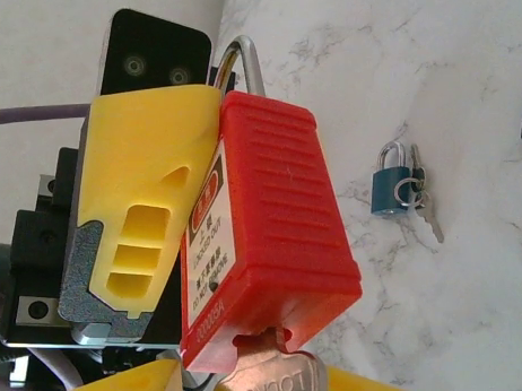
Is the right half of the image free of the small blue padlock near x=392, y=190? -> no
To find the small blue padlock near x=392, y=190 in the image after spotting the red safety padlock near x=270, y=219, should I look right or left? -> right
